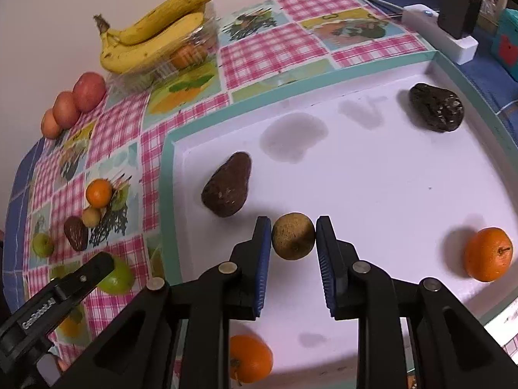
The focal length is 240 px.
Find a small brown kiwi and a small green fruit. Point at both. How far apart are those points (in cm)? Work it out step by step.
Small brown kiwi: pixel (292, 230), depth ≈ 11.7 cm
Small green fruit: pixel (119, 281), depth ≈ 14.0 cm
Gap in the image plane ≈ 15.8 cm
Depth gap = 14.0 − 11.7 = 2.3 cm
Straight-line distance = √(gap in the image plane² + depth gap²) = √(15.8² + 2.3²) = 16.0 cm
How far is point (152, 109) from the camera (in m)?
0.257
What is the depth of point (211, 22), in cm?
26.1
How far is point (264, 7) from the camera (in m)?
0.347
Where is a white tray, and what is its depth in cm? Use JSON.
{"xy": [346, 150], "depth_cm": 18.4}
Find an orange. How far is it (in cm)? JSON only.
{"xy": [483, 244], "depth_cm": 10.6}
